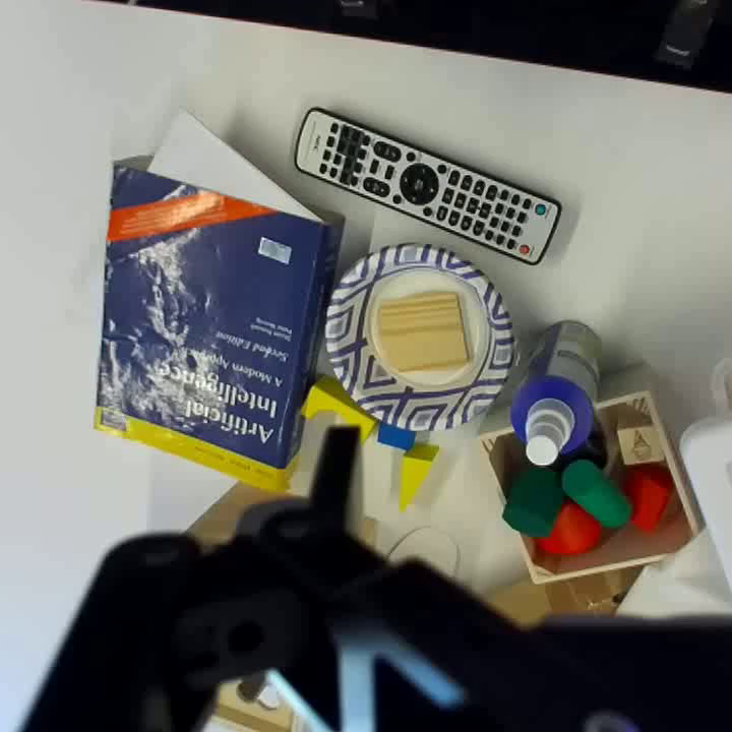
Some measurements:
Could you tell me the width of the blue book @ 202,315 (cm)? 18.5cm
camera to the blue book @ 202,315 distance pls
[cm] 60.5cm
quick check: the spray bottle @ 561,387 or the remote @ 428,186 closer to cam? the spray bottle
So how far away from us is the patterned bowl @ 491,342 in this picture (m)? 0.568m
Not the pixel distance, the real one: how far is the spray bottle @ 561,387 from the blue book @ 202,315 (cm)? 30.7cm
